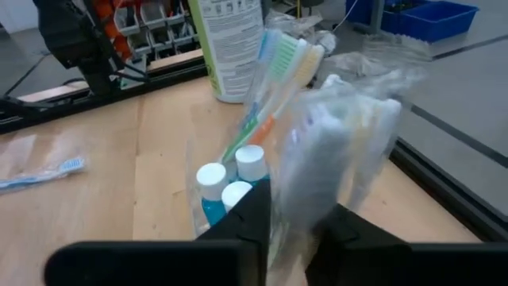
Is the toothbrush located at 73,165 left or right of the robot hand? Left.
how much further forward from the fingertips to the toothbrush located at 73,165 Approx. 235 mm.
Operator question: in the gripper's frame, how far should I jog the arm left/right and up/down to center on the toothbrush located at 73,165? 271 mm to the left / 102 mm down.
